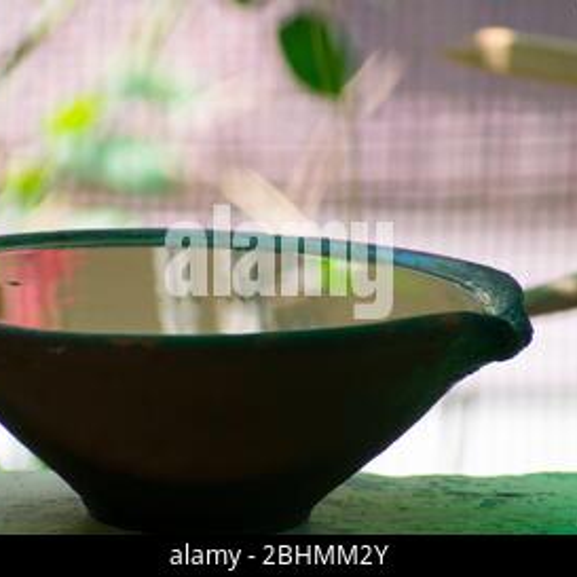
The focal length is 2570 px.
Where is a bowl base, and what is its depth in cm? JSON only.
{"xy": [193, 520], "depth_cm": 98.8}
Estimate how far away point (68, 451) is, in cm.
97.0
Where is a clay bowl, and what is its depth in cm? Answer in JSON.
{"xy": [212, 389], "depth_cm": 92.7}
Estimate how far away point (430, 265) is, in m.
1.049
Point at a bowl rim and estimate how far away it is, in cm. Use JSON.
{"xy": [438, 267], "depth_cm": 104.4}
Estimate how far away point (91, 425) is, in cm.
94.7
